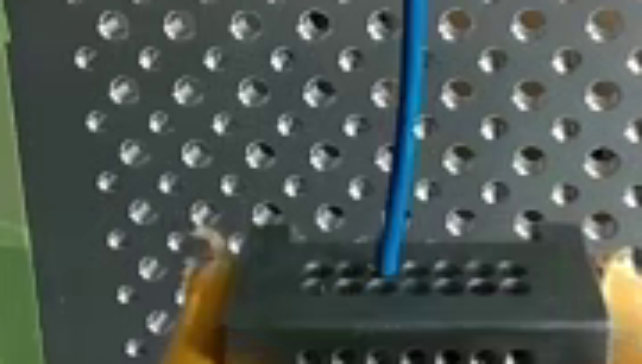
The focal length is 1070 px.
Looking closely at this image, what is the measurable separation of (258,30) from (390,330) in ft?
0.671

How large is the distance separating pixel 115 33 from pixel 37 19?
0.024 metres

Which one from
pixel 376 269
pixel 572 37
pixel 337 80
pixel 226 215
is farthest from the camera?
pixel 226 215

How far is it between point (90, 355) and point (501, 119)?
163mm

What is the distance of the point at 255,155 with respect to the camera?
1.065 feet

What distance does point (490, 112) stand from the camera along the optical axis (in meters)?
0.299

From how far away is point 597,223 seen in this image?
309mm

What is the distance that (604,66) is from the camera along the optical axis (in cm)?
28.6

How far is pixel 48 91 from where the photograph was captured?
0.329 m

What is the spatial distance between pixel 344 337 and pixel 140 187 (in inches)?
9.03

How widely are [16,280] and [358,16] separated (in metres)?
0.150

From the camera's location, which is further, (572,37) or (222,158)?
(222,158)

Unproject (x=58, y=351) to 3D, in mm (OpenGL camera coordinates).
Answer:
(-88, -57, -371)

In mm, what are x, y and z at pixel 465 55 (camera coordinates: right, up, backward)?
(40, 35, -294)

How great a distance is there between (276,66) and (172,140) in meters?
0.041

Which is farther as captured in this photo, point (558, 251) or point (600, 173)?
point (600, 173)

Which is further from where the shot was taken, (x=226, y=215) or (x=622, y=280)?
(x=226, y=215)

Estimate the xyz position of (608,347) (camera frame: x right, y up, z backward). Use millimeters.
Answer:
(30, -18, -112)

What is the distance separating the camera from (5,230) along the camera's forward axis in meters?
0.354

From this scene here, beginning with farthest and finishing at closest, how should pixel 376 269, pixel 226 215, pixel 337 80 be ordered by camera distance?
pixel 226 215 > pixel 337 80 > pixel 376 269

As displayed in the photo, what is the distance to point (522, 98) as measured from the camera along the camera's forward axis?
0.978ft

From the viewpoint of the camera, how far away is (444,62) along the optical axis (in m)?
0.296

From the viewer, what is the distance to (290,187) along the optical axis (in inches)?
12.80
